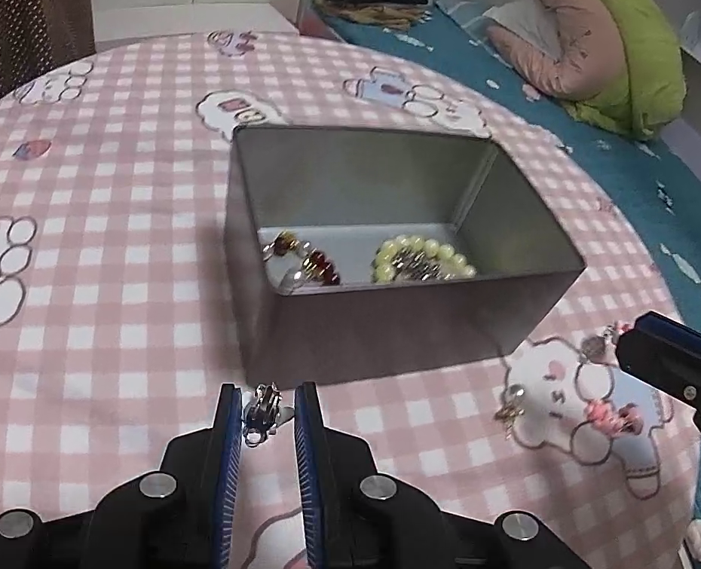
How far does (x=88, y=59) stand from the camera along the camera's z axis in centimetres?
33.5

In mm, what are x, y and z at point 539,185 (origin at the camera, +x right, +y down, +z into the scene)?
(159, -80, 360)

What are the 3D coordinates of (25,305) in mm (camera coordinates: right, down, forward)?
(-152, 10, 181)

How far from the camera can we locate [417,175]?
24.7cm

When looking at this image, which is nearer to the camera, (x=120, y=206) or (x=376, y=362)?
(x=376, y=362)

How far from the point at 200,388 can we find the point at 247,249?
0.063m

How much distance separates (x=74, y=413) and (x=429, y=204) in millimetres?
216

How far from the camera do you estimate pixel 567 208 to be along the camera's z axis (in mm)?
351

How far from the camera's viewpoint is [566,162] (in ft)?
1.329

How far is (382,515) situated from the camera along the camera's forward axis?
0.074 metres

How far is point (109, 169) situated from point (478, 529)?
272mm

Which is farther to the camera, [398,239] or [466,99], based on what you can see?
[466,99]

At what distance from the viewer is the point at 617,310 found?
11.36 inches

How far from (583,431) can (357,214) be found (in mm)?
173

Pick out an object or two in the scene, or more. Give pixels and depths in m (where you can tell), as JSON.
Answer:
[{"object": "pink charm", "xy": [609, 415], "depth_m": 0.229}, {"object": "pearl bracelet", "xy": [422, 261]}, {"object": "grey metal tin", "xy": [420, 334], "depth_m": 0.185}, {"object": "small silver clip earring", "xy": [266, 414], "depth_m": 0.128}]

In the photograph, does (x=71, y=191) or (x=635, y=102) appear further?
(x=635, y=102)

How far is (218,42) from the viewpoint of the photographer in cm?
39.4

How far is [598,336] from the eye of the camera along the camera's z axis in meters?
0.267
